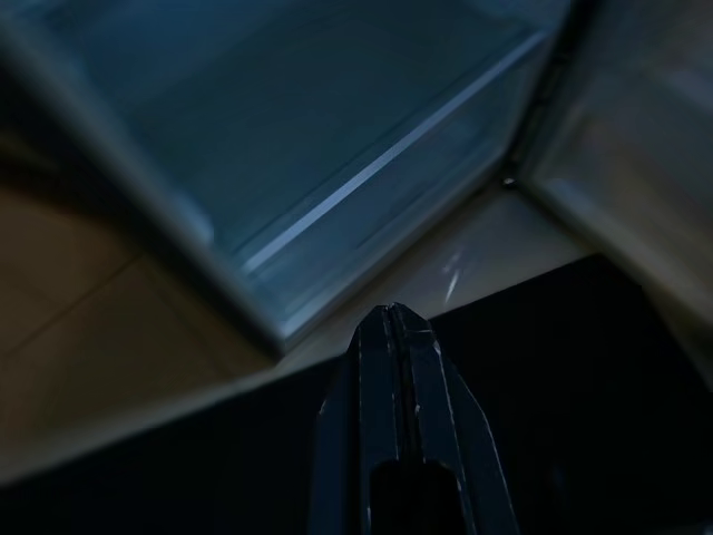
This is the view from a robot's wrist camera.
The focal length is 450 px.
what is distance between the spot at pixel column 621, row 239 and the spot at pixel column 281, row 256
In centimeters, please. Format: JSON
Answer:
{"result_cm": 50.0}
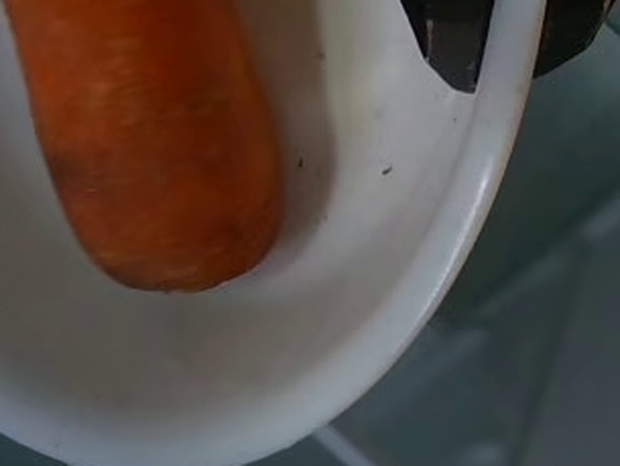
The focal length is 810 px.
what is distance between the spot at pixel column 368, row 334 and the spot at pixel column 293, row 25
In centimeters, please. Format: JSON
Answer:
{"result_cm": 6.7}
